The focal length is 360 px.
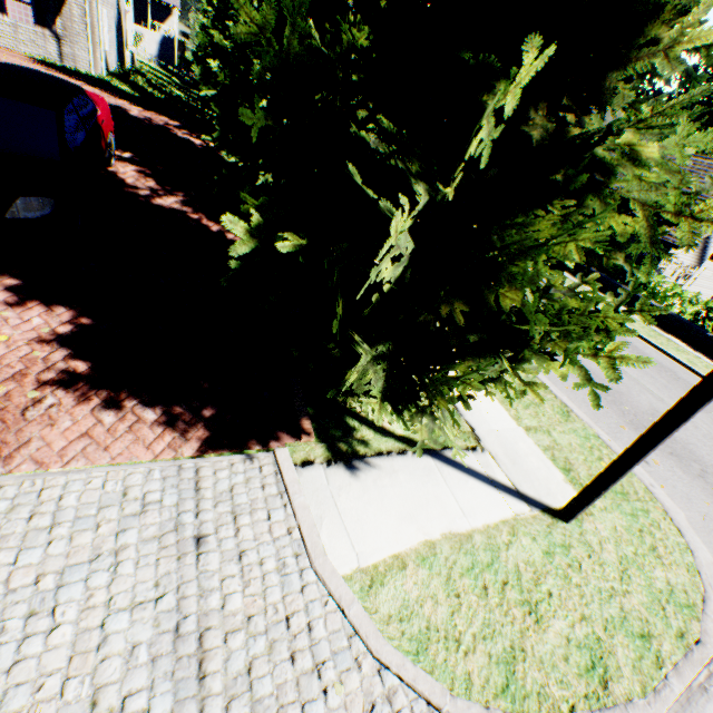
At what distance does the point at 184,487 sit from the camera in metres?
3.95

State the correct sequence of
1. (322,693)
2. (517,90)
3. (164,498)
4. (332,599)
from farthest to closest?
(164,498) → (332,599) → (322,693) → (517,90)

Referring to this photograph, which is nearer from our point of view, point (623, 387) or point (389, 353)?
point (389, 353)

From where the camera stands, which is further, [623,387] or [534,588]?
[623,387]

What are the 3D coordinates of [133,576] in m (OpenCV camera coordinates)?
(-1.97, 1.94, 3.14)

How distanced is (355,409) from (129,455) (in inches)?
120

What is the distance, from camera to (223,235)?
14.5 feet

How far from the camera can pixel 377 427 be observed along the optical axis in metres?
5.56

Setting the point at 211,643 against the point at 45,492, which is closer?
the point at 211,643

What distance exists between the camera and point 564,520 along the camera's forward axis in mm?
5094

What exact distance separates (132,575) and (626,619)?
5.38 meters

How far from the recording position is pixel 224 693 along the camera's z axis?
2732 mm

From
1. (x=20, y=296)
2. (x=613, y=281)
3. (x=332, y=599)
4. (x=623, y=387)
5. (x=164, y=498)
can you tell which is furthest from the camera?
(x=613, y=281)

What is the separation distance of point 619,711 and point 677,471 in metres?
5.65

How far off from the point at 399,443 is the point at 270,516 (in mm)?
2186

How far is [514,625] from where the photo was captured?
3.74 metres

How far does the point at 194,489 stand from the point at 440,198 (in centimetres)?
401

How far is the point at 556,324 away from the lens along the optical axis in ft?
11.4

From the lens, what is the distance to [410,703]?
9.94ft

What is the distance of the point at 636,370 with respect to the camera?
1128 centimetres

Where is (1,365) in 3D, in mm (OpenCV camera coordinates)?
(-4226, 113, 4246)

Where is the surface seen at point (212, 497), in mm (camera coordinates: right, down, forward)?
(-1597, 1560, 3947)

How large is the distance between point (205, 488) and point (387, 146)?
12.7 ft
